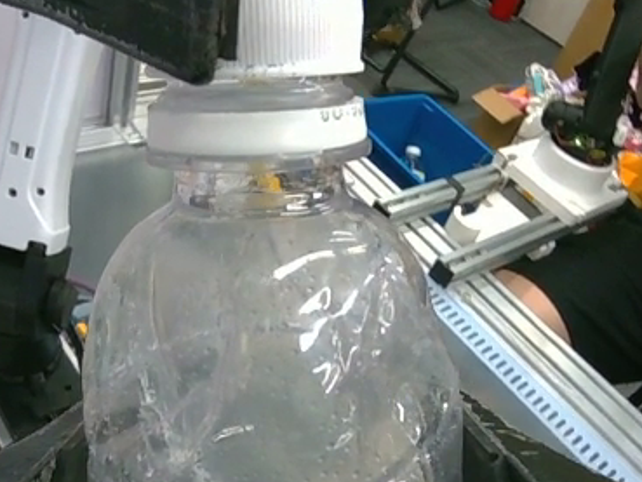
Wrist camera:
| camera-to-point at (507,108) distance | 271.0 cm |
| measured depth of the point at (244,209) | 9.1 cm |
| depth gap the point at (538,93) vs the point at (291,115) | 258.8 cm |
